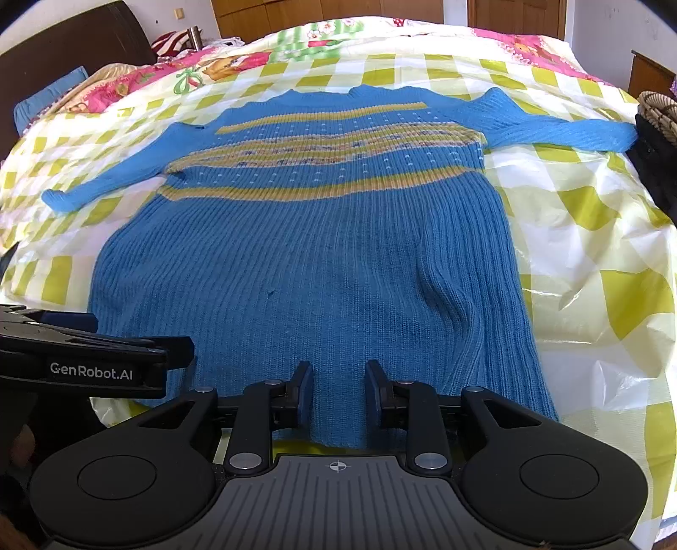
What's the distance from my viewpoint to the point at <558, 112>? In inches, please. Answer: 13 inches.
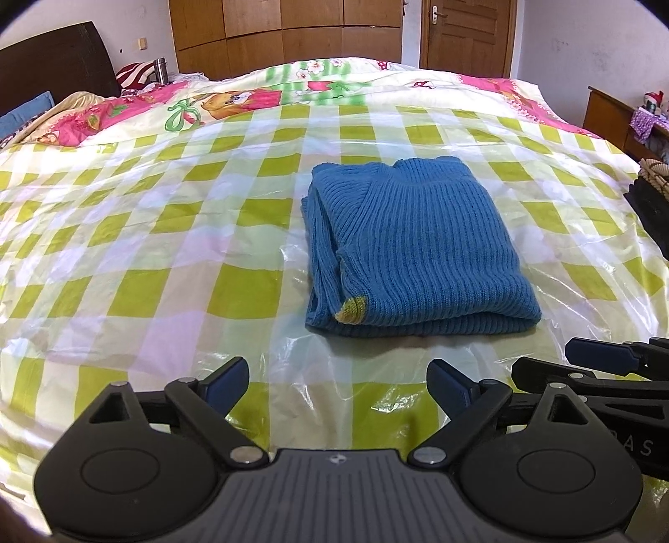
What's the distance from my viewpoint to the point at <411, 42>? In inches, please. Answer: 80 inches.
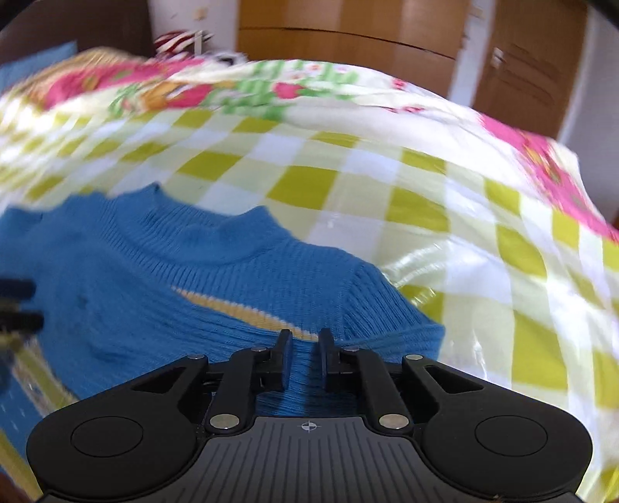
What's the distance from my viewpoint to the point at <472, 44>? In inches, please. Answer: 61 inches.
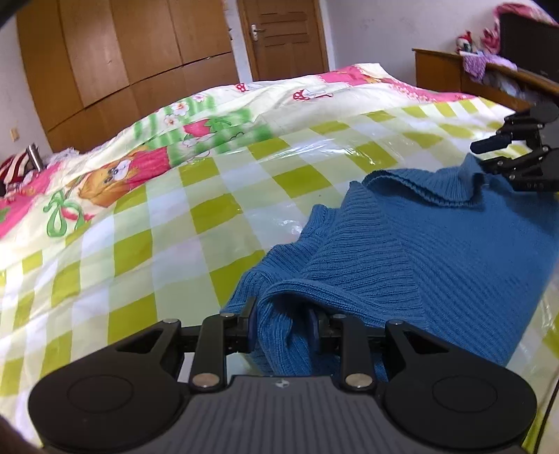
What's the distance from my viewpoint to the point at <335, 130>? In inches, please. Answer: 16 inches.
